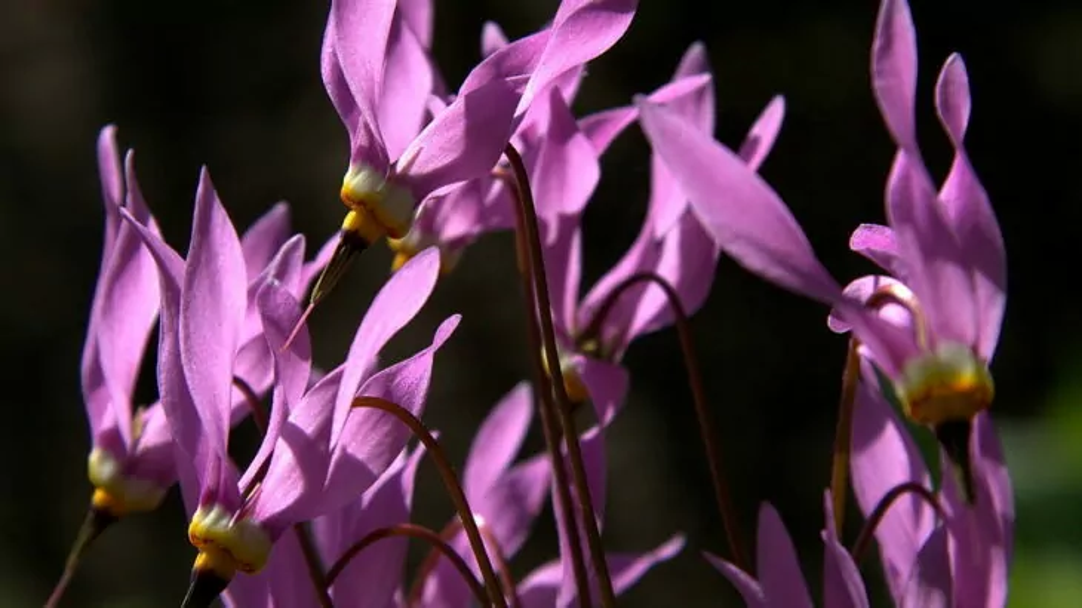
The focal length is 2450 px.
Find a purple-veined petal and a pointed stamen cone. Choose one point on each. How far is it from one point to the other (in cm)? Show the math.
Purple-veined petal: pixel (971, 208), depth: about 15.6 cm
Pointed stamen cone: pixel (959, 454), depth: about 15.6 cm
Offset in the image plane: about 1.6 cm
Depth offset = 15.6 - 15.6 = 0.0 cm
Total distance = sqrt(offset in the image plane^2 + depth offset^2) = sqrt(1.6^2 + 0.0^2) = 1.6 cm
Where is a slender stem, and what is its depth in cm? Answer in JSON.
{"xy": [550, 418], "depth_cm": 17.8}
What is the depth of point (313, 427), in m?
0.16
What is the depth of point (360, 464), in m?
0.16
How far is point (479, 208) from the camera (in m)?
0.20
